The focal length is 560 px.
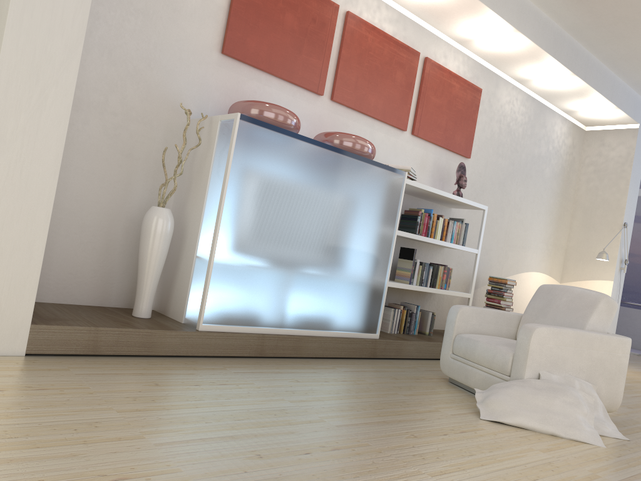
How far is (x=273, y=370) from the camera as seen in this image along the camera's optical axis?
348 centimetres

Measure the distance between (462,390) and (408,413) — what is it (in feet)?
3.34

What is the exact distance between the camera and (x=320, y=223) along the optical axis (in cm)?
403

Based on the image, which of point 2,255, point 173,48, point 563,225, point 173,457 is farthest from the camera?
point 563,225

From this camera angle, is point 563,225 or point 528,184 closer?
point 528,184

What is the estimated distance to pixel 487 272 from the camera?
673 centimetres

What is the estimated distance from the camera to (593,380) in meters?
3.59

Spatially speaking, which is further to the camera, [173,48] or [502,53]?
[502,53]

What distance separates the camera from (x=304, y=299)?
401 centimetres

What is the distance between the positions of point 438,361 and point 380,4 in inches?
130

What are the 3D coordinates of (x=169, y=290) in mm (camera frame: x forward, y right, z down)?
(3838, -1041, 344)

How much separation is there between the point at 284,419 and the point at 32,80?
80.0 inches

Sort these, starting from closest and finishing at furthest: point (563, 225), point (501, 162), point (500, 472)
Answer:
point (500, 472) < point (501, 162) < point (563, 225)

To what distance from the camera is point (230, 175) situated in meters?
3.51

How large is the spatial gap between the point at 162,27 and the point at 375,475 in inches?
126

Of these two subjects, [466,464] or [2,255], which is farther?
[2,255]

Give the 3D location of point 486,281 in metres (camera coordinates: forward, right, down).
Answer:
(6.72, 2.01, 0.50)

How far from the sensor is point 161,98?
3.87 meters

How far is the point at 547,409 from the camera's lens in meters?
3.17

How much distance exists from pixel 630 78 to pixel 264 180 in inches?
219

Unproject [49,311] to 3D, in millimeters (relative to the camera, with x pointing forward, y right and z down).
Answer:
(3241, -1584, 415)

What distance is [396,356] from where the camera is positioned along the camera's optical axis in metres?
4.69

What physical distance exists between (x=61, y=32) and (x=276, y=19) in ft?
6.53
